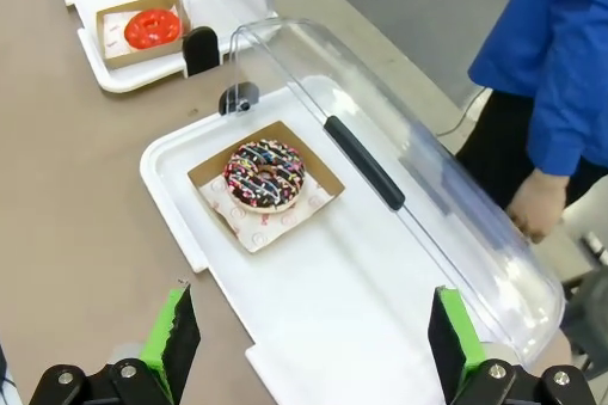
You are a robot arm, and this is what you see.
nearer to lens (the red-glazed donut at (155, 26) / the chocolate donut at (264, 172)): the chocolate donut
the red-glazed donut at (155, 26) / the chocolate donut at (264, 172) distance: 32 centimetres
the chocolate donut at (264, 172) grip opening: 9 centimetres
